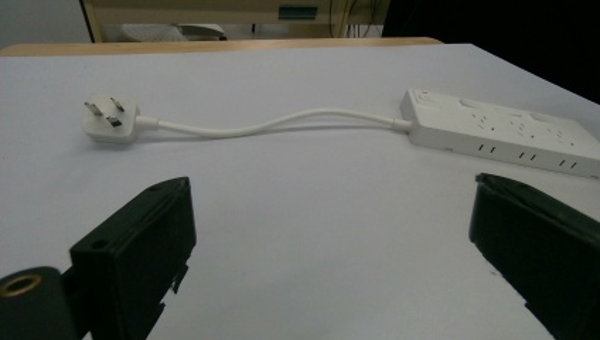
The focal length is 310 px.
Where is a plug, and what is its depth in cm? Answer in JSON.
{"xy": [111, 112], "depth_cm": 23.6}
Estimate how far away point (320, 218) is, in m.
0.23
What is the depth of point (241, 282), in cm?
18.0
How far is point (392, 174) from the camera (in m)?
0.28
